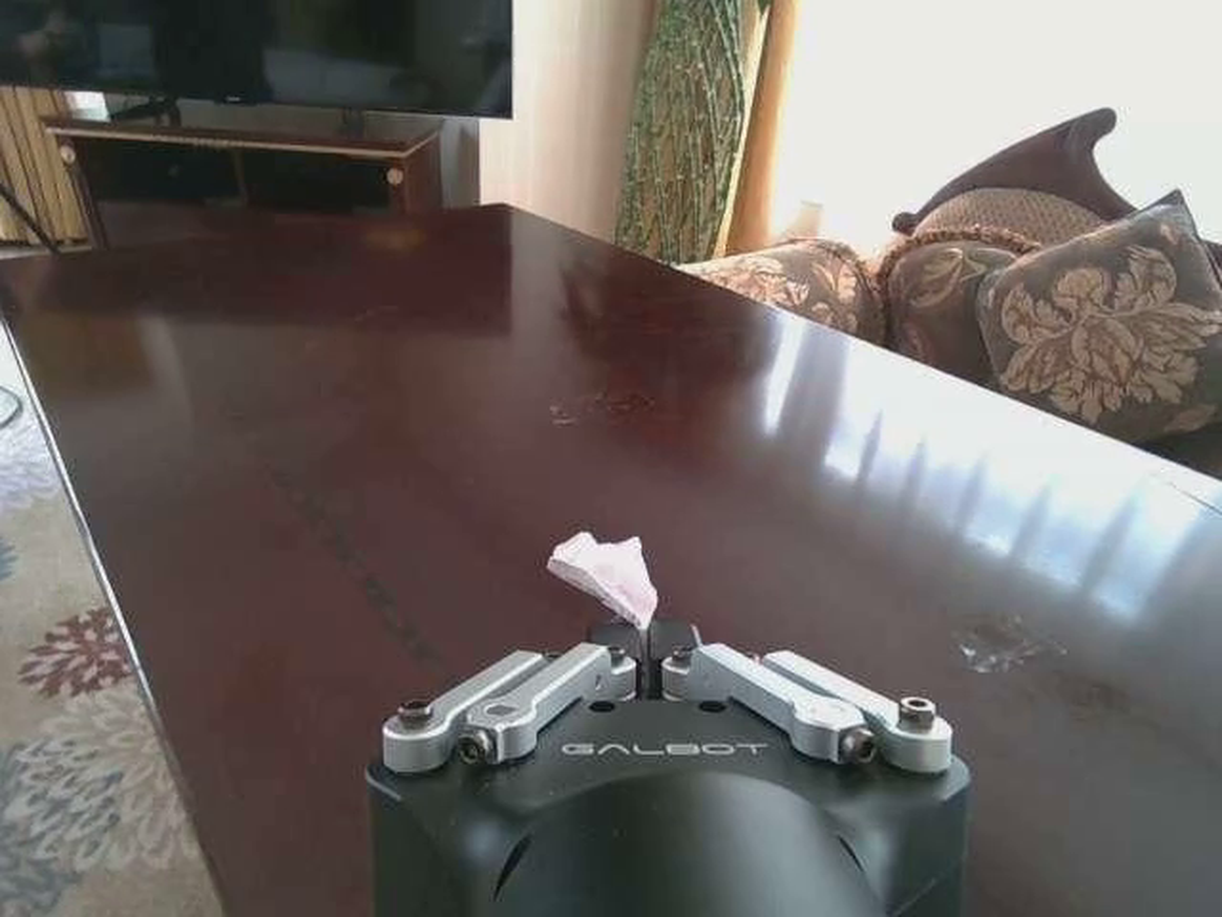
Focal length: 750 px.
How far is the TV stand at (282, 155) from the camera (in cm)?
212.4
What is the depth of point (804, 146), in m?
2.50
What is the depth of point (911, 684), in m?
0.24
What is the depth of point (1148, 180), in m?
1.79
